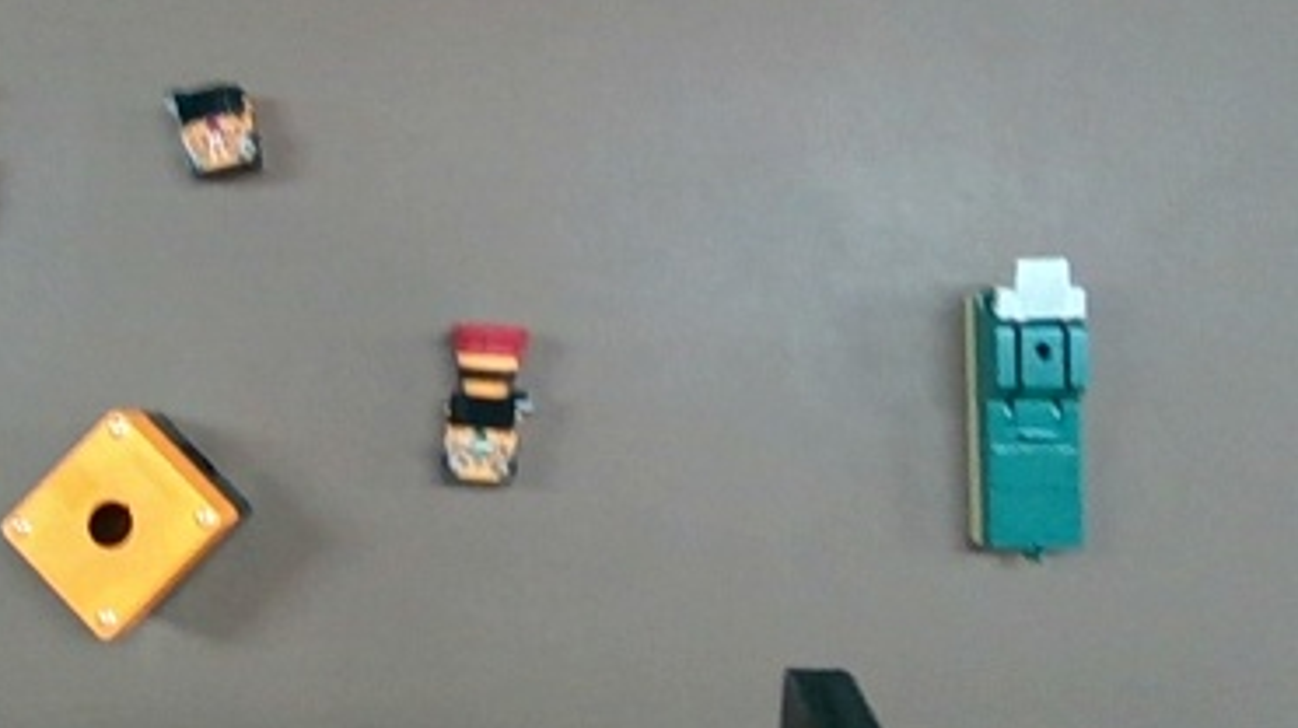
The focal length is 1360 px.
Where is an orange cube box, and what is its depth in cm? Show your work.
Pixel: (131, 512)
Edge pixels: (54, 588), (195, 447)
Size in the image = sqrt((195 - 54)**2 + (588 - 447)**2) = 199 px
Physical size ~ 8.8 cm
Distance from the camera = focal length * physical size / size in the image = 1360 * 8.8 / 199 = 60.1 cm
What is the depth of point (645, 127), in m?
0.686
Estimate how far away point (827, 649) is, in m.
0.649
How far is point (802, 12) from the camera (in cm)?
68.7
